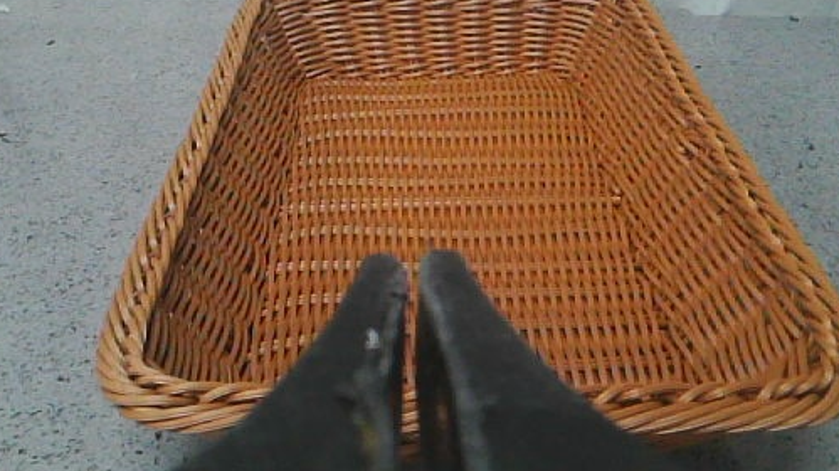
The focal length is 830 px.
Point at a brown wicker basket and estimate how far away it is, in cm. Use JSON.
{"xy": [517, 120], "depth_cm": 47.9}
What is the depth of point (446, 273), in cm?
10.3
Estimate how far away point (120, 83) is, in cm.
55.3
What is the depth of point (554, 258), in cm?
37.9
